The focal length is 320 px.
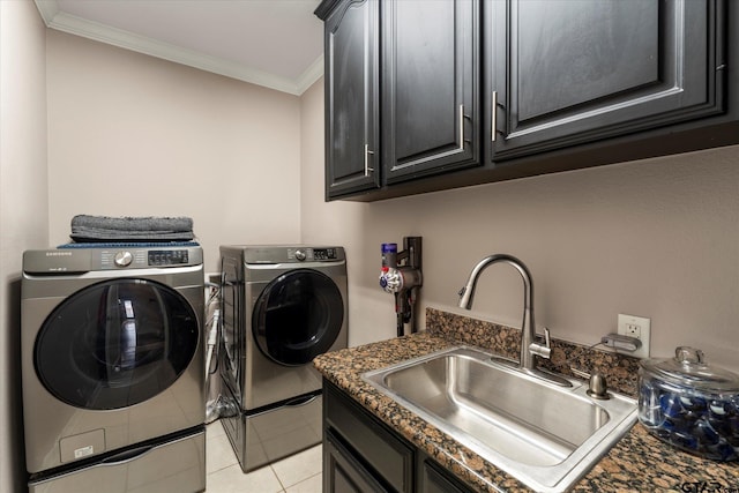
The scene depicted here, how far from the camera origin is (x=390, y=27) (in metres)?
1.25

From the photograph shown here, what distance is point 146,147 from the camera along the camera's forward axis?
213 centimetres

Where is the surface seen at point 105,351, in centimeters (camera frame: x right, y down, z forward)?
(-117, 47, 141)

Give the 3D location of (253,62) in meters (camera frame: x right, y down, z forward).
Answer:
(-0.87, -1.37, 2.37)

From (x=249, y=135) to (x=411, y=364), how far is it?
7.22 feet

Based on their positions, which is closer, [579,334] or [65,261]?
[579,334]

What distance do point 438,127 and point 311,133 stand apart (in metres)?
1.78

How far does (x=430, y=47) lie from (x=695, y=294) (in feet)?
3.48

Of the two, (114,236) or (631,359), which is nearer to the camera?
(631,359)

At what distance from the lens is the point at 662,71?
0.62 m

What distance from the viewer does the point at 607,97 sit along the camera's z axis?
2.27 ft

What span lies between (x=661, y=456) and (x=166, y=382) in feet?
6.06

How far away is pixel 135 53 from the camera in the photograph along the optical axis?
2.09m

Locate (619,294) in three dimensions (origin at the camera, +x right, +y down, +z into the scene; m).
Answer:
(0.75, 0.15, 0.96)

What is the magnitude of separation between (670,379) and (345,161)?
133 cm

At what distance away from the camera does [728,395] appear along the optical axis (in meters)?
0.64

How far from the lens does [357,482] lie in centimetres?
101

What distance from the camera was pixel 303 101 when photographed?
8.94 ft

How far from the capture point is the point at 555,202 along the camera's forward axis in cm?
110

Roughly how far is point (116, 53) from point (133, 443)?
2.29 meters

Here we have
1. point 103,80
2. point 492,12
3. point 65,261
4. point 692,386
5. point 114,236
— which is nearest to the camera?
point 692,386

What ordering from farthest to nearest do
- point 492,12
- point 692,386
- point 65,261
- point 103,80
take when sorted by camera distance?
point 103,80
point 65,261
point 492,12
point 692,386

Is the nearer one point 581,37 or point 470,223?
point 581,37
